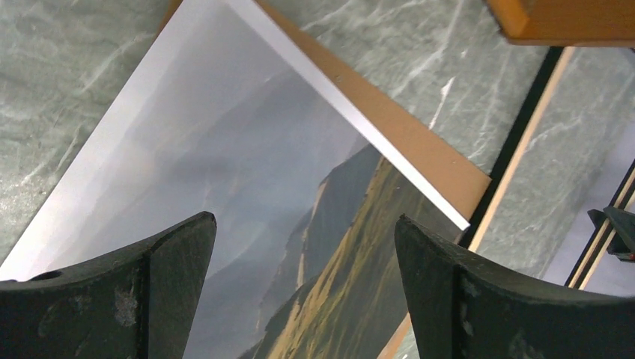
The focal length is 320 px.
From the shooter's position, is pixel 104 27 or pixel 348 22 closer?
pixel 104 27

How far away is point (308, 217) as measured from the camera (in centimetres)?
27.6

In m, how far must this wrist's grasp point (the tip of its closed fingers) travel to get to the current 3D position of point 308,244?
0.144

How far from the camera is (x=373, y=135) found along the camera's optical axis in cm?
28.3

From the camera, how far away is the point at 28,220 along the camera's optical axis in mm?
172

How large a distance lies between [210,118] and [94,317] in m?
0.151

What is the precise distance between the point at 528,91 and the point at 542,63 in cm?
3.7

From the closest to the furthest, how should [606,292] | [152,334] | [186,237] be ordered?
[152,334], [186,237], [606,292]

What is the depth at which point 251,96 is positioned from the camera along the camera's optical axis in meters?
0.212

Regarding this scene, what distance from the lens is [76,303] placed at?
6.3 centimetres

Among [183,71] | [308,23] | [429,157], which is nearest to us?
[183,71]

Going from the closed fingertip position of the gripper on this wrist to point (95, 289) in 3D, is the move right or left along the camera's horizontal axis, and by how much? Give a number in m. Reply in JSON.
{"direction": "left", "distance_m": 0.042}

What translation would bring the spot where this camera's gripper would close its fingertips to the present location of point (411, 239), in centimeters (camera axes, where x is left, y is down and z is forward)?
(-4.2, 0.5, -2.7)

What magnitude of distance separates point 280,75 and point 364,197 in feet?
0.459

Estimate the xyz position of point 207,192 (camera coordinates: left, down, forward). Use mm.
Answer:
(74, 8, 219)

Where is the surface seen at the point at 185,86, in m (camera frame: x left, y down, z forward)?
(0.077, -0.056, 0.188)

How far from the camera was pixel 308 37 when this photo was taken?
221 millimetres

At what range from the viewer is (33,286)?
6.3 cm

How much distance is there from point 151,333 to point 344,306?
28.0 centimetres

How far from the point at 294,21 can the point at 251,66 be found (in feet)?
0.142

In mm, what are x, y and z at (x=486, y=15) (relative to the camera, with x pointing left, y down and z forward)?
(-165, -162, 311)

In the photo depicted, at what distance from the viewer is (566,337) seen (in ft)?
0.166

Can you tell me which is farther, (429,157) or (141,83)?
(429,157)

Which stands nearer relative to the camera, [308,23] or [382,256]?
[308,23]

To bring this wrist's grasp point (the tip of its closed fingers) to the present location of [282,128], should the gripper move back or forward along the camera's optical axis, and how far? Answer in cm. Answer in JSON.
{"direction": "forward", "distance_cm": 8.3}

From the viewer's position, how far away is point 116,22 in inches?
6.39

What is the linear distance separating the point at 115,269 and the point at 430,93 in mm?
298
